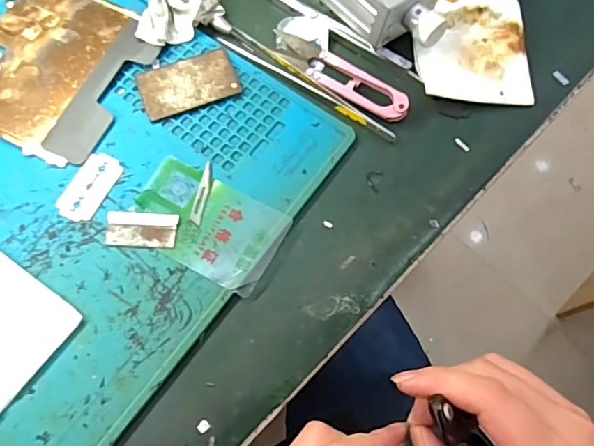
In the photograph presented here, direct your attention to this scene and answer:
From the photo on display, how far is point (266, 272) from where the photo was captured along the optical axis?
0.282 m

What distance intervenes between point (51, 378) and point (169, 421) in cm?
6.4

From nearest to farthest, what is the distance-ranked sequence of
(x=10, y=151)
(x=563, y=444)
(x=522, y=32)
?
1. (x=563, y=444)
2. (x=10, y=151)
3. (x=522, y=32)

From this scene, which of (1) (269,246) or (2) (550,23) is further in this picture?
(2) (550,23)

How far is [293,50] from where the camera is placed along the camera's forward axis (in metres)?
0.334

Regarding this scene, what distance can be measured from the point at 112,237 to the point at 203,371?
0.091 metres

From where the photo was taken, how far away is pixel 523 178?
1.162 metres

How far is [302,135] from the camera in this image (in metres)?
0.312

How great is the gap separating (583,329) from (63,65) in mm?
1104

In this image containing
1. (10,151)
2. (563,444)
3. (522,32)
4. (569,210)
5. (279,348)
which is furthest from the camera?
(569,210)

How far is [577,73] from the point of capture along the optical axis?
0.334 meters

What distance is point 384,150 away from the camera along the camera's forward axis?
31.2 centimetres

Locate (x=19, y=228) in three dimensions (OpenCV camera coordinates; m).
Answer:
(-0.157, 0.003, 0.285)

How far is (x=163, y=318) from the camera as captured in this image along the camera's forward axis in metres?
0.270

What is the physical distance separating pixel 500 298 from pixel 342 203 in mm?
895

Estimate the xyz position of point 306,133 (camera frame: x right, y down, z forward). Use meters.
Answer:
(0.006, -0.056, 0.312)

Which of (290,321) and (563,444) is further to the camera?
(290,321)

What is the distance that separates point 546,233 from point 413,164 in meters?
0.970

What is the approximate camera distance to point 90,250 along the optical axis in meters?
0.282

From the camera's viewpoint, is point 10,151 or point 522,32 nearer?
point 10,151

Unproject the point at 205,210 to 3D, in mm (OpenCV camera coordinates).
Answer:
(-53, -7, 291)

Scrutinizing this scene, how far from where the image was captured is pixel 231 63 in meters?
0.327

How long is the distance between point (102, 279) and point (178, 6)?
0.609 feet
